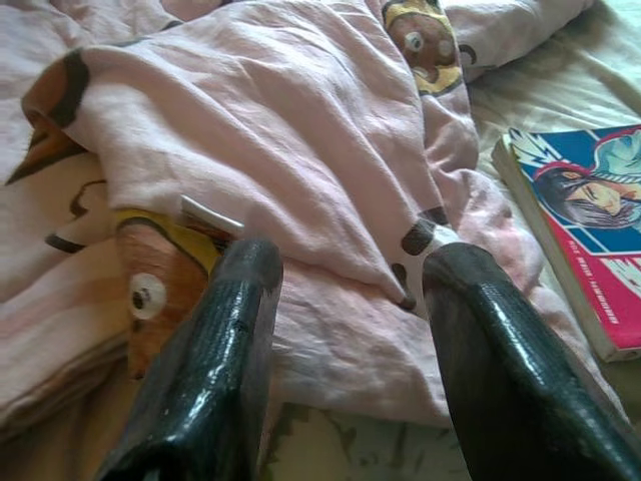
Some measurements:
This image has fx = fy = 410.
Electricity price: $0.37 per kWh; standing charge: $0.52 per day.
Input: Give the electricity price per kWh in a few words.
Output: $0.37 per kWh
Input: between the spot at pixel (539, 169) and the spot at pixel (16, 360) which is further from camera
Answer in a sentence.
Output: That's the spot at pixel (539, 169).
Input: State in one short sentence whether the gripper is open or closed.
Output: The gripper is open.
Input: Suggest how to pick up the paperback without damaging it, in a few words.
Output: Grip it gently by the spine.
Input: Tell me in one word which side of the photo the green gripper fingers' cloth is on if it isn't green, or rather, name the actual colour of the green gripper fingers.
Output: Black
